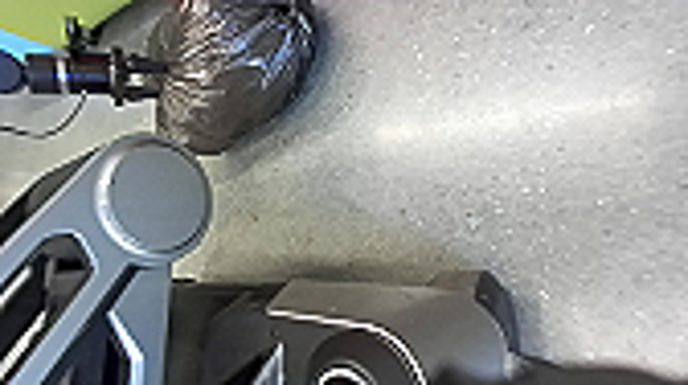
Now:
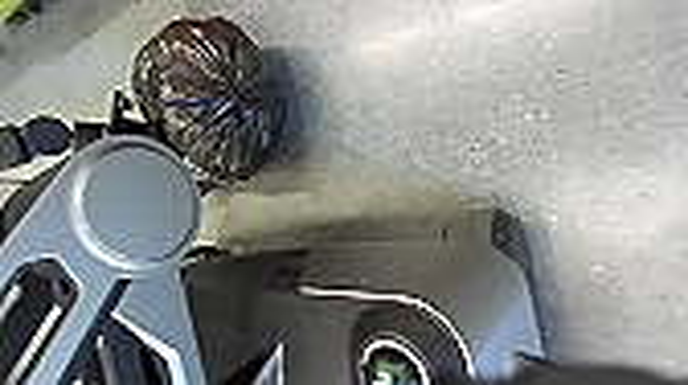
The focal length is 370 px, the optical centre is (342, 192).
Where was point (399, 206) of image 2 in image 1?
[389, 263]
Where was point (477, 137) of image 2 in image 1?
[473, 202]
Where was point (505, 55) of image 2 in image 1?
[508, 129]
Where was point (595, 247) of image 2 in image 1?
[587, 332]
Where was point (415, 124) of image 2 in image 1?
[415, 183]
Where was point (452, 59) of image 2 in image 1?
[457, 127]
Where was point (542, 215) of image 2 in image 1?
[533, 290]
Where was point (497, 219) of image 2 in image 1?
[482, 279]
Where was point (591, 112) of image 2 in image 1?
[587, 191]
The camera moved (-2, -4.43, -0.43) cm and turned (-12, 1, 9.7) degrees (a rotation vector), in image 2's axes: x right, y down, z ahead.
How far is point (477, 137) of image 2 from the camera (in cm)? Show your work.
Same point in image 1: (473, 202)
Lens distortion: small
Without the rotation = (473, 202) rotated by (12, -1, -9.7) degrees = (462, 102)
Shift in y = 102 - 137 = -35 px
Pixels from centre = 102 - 192 = -90 px
Depth = (focal length × move down - pixels from centre × move ahead) / shift = (370 × (-4.43) - (-90) × (-0.43)) / (-35) = (-1639.1 - 38.7) / (-35) = -1677.8 / (-35) = 47.9 cm
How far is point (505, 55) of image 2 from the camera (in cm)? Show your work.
Same point in image 1: (508, 129)
Lens distortion: small
Without the rotation = (508, 129) rotated by (12, -1, -9.7) degrees = (491, 17)
Shift in y = 17 - 55 = -38 px
Pixels from centre = 17 - 192 = -175 px
Depth = (focal length × move down - pixels from centre × move ahead) / shift = (370 × (-4.43) - (-175) × (-0.43)) / (-38) = (-1639.1 - 75.25) / (-38) = -1714.35 / (-38) = 45.1 cm
